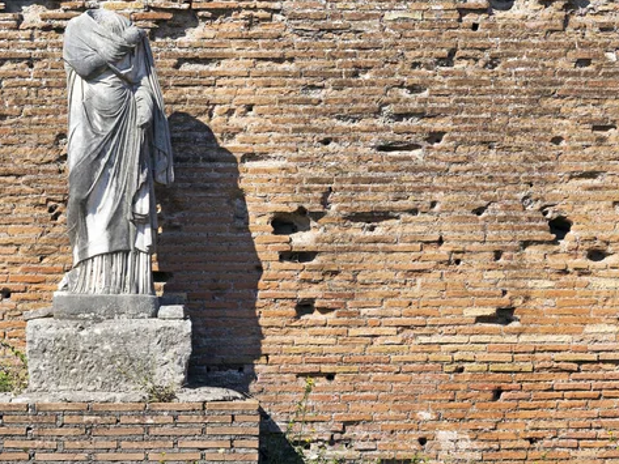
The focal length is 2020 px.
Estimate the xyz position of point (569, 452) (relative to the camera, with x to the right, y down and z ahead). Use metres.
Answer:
(1.82, 1.54, 14.09)

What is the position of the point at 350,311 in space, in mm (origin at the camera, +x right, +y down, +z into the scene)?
(285, 561, 14204)

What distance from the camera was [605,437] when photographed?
14124 millimetres

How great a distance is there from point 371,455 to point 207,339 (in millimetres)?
1399

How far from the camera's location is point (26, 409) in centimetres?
1202

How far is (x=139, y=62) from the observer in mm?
13148

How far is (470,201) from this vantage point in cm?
1431

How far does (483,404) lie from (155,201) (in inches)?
111

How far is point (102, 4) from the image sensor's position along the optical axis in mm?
14303

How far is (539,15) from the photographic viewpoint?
14591 mm

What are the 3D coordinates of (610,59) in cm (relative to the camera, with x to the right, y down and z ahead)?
(217, -125, 1456)

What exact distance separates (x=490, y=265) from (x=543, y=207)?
1.91 ft

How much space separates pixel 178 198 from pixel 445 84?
6.80 feet

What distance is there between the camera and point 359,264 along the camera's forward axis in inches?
560

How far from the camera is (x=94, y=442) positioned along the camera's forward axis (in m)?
12.1

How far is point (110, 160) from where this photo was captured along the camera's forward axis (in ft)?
42.2

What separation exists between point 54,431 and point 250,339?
2.42 meters

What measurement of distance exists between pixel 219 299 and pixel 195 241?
1.46 feet
